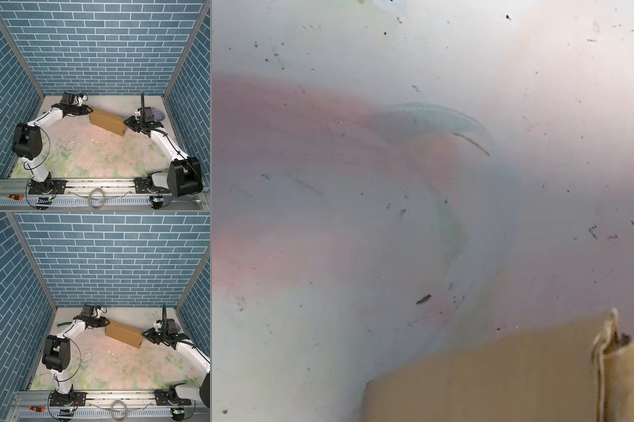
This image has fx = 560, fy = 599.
- lens-to-surface at x=405, y=275 distance: 25.0 cm
- farther of the surface at x=528, y=4 and the surface at x=256, y=124: the surface at x=528, y=4
- camera-to-surface at x=352, y=71 distance: 26.7 cm
- direct distance the surface at x=222, y=213–the surface at x=256, y=124: 3.5 cm
